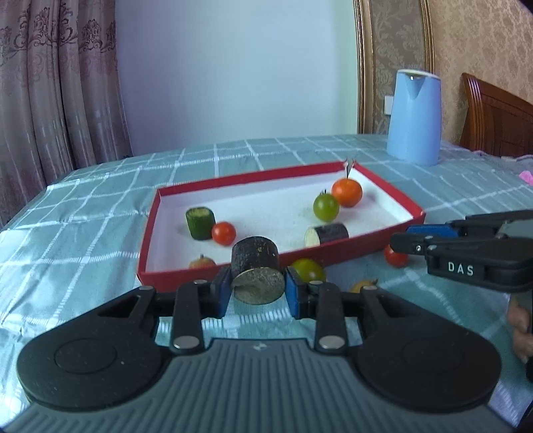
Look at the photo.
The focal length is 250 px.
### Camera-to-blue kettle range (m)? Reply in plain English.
The camera is 0.499 m from the blue kettle.

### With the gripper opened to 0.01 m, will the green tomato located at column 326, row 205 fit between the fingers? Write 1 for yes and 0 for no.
0

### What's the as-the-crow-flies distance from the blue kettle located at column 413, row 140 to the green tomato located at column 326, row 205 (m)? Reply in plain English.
Best guess: 0.392 m.

